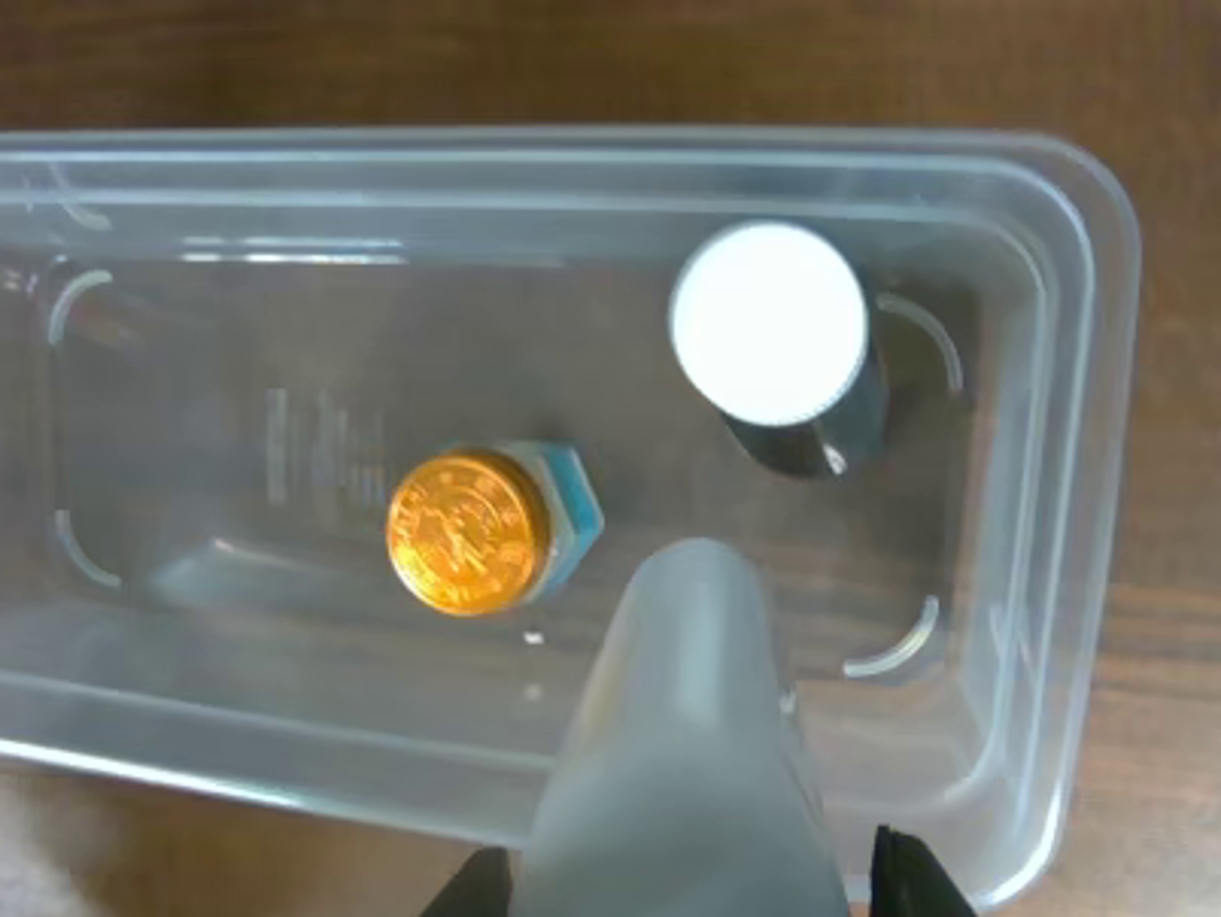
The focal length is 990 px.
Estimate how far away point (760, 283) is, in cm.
15.0
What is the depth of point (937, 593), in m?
0.265
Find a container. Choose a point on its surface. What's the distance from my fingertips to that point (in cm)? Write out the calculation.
Where the fingertips would meet: pixel (642, 904), depth: about 9.5 cm
Container: pixel (95, 381), depth: about 31.9 cm
Forward = object depth - fingertip depth = 31.9 - 9.5 = 22.4 cm
Right of the fingertips: about -17.8 cm
Down from the fingertips: about -8.8 cm
Total distance = sqrt(forward^2 + right^2 + down^2) = sqrt(22.4^2 + (-17.8)^2 + (-8.8)^2) = 29.9 cm
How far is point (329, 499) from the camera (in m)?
0.305
